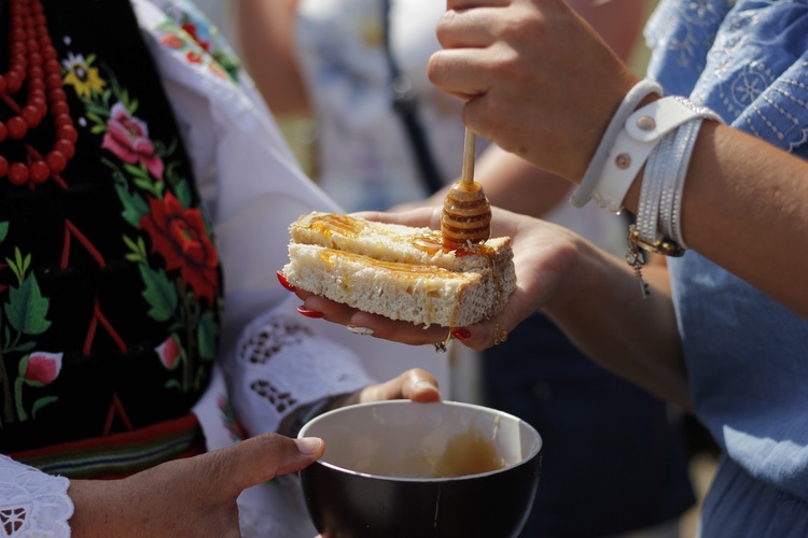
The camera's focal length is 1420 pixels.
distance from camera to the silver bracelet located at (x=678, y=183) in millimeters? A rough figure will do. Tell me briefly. Roughly 746 millimeters.
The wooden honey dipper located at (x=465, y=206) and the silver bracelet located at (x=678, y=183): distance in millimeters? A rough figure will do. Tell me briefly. About 118 millimeters apart.
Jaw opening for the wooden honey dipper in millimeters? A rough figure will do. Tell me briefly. It's about 26 millimeters across.
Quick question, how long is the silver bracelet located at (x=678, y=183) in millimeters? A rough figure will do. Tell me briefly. Somewhere around 63 millimeters.
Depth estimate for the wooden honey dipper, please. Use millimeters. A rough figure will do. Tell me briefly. 789 millimeters or so.
